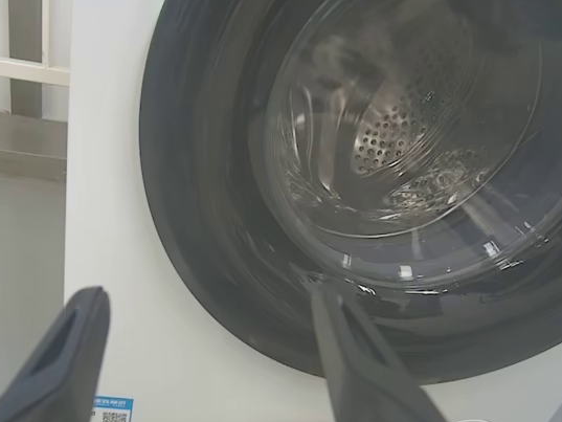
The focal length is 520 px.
* **the point at [233, 254] compared to the point at [552, 197], nearer:** The point at [233, 254].
* **the point at [519, 340] vs the point at [137, 119] closest:** The point at [137, 119].
* **the point at [296, 250] camera depth:** 18.3 inches.
* **more remote of the point at [265, 6] and the point at [302, 204]:** The point at [302, 204].
* **spatial distance the point at [233, 254] to the point at [265, 6]:** 7.6 inches.
